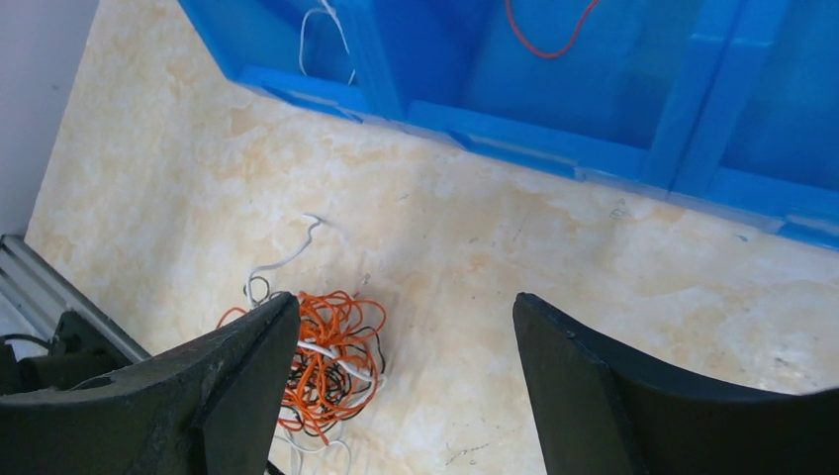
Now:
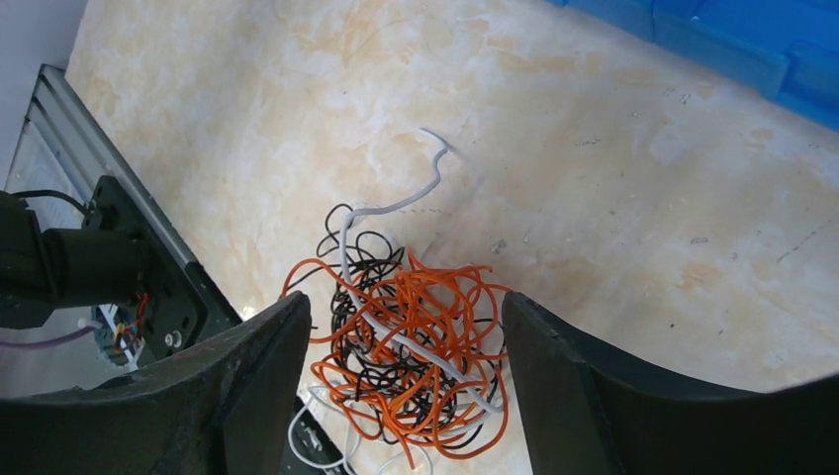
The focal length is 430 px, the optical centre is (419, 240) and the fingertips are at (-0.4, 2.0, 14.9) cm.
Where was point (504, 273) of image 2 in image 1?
[372, 295]
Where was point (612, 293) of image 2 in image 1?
[437, 287]
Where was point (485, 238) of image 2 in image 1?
[357, 276]
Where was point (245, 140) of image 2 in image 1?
[183, 252]
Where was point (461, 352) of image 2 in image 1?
[339, 342]
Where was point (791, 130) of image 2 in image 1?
[499, 166]
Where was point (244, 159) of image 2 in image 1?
[184, 267]
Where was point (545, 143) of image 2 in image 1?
[379, 204]
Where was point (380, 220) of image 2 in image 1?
[288, 283]
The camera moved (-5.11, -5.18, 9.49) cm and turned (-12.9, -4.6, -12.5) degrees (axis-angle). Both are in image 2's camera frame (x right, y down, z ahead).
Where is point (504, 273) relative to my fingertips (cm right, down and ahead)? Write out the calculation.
In image 1: (372, 295)
Lens distortion: small
Corrected for the turn = (372, 295) rotated by (12.9, 4.6, 12.5) degrees = (406, 191)
Parallax in x = 406 - 504 = -98 px
Pixels from centre = 406 - 419 = -13 px
Depth = (focal length × move right - pixels from centre × move ahead) / parallax = (430 × (-5.11) - (-13) × 9.49) / (-98) = (-2197.3 - (-123.37)) / (-98) = -2073.93 / (-98) = 21.2 cm
Right of the camera = (x - centre x) × depth / focal length = (504 - 419) × 21.2 / 430 = 4.2 cm
Down from the camera = (y - centre y) × depth / focal length = (273 - 240) × 21.2 / 430 = 1.6 cm
From the fingertips = (right, down, depth) - fingertips = (4.2, 1.6, 21.2) - (-0.4, 2.0, 14.9) = (4.6, -0.4, 6.3) cm
Would the fingertips close on that exact spot? no
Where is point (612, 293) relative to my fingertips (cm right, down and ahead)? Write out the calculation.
In image 1: (437, 287)
Lens distortion: small
Corrected for the turn = (437, 287) rotated by (12.9, 4.6, 12.5) degrees = (472, 197)
Parallax in x = 472 - 612 = -140 px
Pixels from centre = 472 - 419 = 53 px
Depth = (focal length × move right - pixels from centre × move ahead) / parallax = (430 × (-5.11) - 53 × 9.49) / (-140) = (-2197.3 - 502.97) / (-140) = -2700.27 / (-140) = 19.3 cm
Right of the camera = (x - centre x) × depth / focal length = (612 - 419) × 19.3 / 430 = 8.7 cm
Down from the camera = (y - centre y) × depth / focal length = (293 - 240) × 19.3 / 430 = 2.4 cm
From the fingertips = (right, down, depth) - fingertips = (8.7, 2.4, 19.3) - (-0.4, 2.0, 14.9) = (9.1, 0.4, 4.4) cm
Would the fingertips close on that exact spot? no
